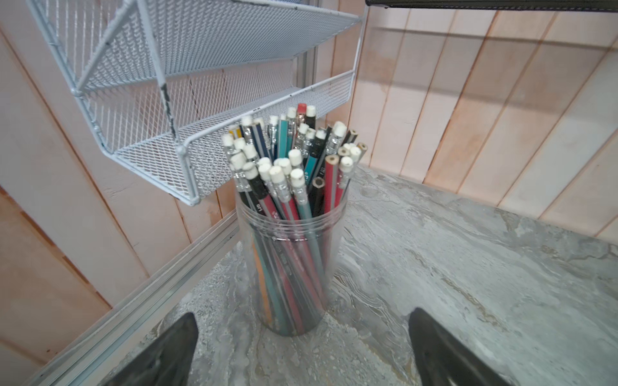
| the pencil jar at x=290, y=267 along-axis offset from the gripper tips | 0.07 meters |
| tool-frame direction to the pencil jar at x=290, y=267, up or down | down |
